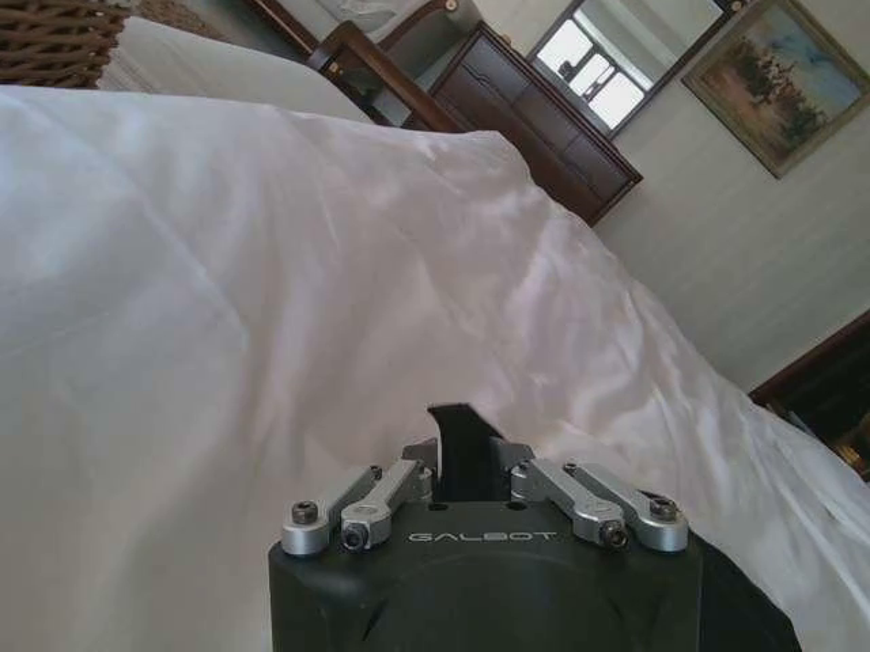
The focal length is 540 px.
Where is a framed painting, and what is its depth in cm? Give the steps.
Position in the image: (778, 80)
Opposite edges: (728, 30), (831, 135)
Apparent size = √((831 − 728)² + (135 − 30)²) = 147 px
Real size ≈ 80.2 cm
Depth = focal length × real size / apparent size = 540 × 80.2 / 147 = 294.6 cm
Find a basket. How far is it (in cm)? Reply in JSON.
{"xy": [56, 41], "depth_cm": 34.3}
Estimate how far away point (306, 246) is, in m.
0.255
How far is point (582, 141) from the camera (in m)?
2.755
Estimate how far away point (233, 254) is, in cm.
20.9
